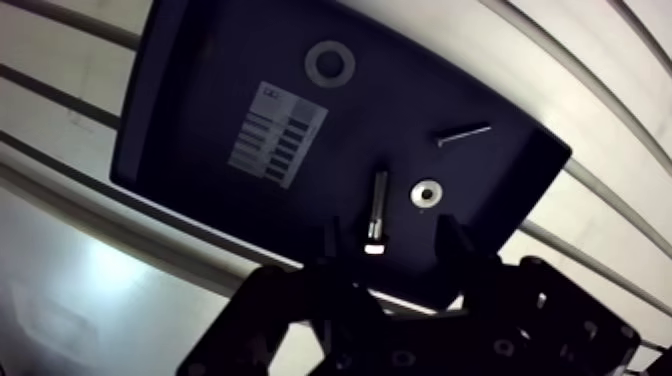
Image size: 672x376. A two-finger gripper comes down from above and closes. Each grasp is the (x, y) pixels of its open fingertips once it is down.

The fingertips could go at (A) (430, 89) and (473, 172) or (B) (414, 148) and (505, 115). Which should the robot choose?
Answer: A

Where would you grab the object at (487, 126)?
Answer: [[458, 107], [464, 151]]

